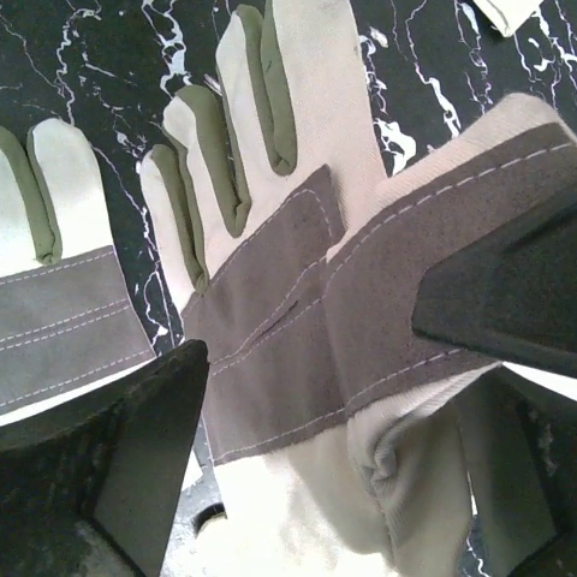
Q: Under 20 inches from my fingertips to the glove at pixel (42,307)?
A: Yes.
